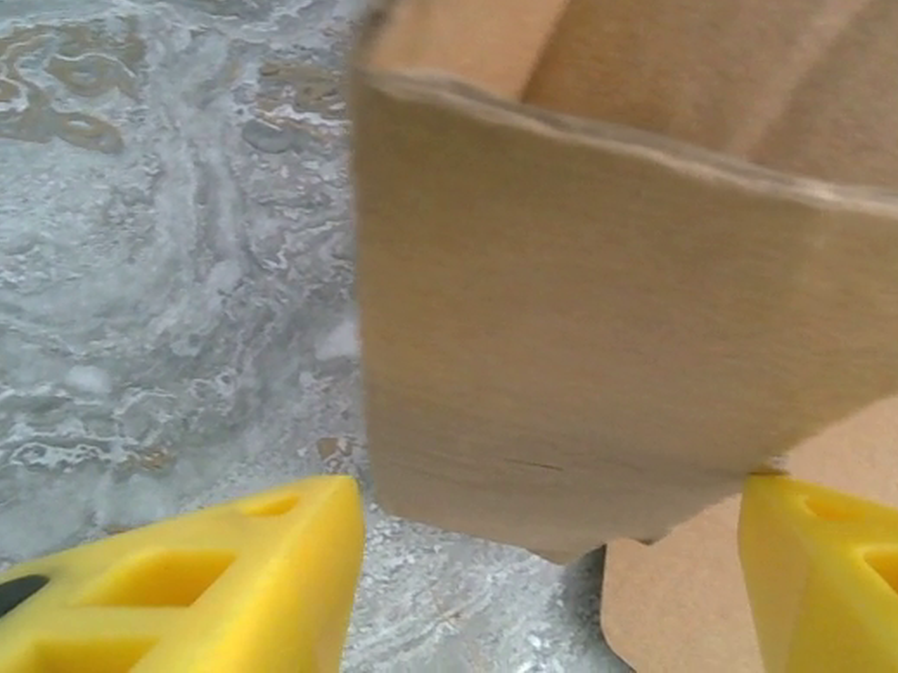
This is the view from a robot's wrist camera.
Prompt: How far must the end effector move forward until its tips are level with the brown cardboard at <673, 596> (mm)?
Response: Around 59 millimetres to go.

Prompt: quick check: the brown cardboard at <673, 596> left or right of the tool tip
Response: Looks like right.

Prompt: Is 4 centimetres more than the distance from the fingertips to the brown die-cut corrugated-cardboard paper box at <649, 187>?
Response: Nope

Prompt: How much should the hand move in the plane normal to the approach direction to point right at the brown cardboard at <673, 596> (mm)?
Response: It's 35 millimetres to the right and 92 millimetres down in the gripper's frame.

